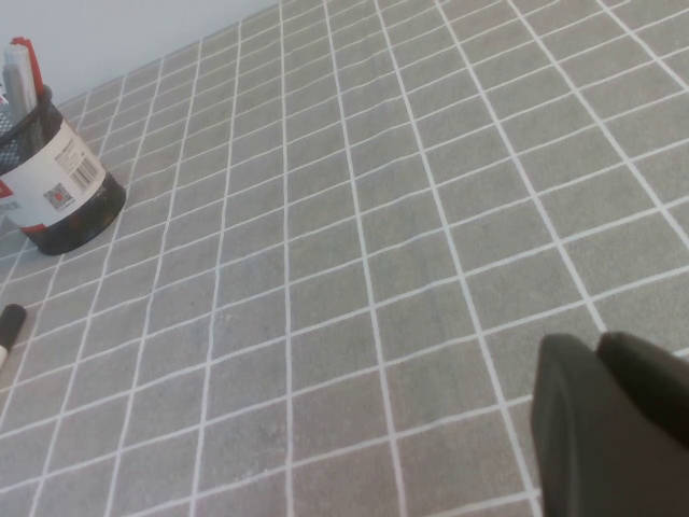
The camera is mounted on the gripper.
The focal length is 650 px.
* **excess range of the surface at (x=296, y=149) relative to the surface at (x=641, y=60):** 9.9 cm
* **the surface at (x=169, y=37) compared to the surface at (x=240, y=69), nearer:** the surface at (x=240, y=69)
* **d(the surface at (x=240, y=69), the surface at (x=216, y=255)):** 26.8 cm
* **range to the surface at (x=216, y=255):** 42.4 cm
